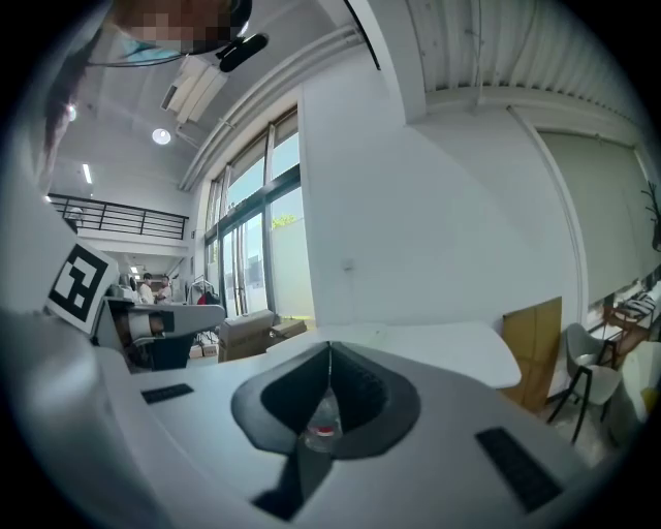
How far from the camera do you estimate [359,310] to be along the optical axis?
1189 mm

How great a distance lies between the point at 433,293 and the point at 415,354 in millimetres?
542

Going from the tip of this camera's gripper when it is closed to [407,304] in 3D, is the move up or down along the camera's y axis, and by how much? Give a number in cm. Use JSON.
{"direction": "down", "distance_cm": 22.3}

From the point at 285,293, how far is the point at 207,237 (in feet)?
10.63

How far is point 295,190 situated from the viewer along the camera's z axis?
2.13 meters

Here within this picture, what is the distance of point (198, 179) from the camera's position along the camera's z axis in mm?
3686

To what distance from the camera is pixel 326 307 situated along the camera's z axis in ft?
4.37

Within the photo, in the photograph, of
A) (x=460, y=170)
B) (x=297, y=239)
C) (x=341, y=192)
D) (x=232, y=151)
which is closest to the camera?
(x=460, y=170)

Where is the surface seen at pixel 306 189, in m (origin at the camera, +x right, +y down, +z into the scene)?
(-0.270, -0.811, 1.537)

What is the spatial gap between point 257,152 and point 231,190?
1.12 metres

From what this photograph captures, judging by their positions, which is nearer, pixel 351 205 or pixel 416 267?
pixel 416 267

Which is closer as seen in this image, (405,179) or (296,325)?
(405,179)

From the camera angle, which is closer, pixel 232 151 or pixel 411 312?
pixel 411 312

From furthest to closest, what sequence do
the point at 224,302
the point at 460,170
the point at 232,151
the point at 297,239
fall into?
1. the point at 232,151
2. the point at 224,302
3. the point at 297,239
4. the point at 460,170

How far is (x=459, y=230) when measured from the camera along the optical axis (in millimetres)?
881

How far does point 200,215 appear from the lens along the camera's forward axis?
3.49 meters

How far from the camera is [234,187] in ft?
10.31

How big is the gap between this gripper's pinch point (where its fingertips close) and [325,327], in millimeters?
1239

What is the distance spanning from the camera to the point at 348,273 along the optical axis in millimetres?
1261

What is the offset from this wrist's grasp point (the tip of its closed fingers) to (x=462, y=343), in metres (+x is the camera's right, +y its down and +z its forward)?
(0.588, 0.294, 0.416)

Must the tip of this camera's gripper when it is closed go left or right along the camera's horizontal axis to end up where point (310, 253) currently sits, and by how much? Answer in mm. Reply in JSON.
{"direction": "left", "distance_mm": 192}

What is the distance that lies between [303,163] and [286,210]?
771 millimetres

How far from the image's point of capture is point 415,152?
3.384 feet

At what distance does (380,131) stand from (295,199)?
140.5cm

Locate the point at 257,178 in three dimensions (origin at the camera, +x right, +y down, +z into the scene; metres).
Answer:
(-1.464, -1.734, 2.654)

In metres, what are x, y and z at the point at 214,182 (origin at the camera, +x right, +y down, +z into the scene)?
(-3.757, -2.673, 3.896)

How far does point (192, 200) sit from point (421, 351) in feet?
21.10
